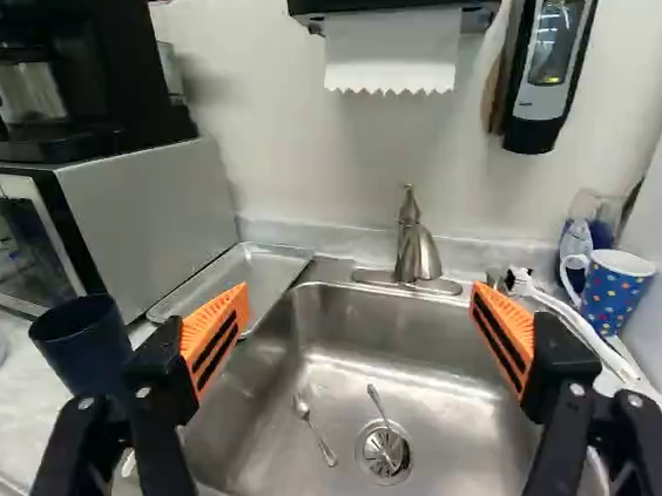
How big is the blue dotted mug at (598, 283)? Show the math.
Actual size ≈ 12.8 cm
Endpoints: (581, 313), (618, 251)
Size in the image = √((618 - 581)² + (313 - 251)²) = 72 px
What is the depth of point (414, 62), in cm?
40.4
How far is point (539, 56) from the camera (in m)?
0.438
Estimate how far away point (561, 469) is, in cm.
7.9
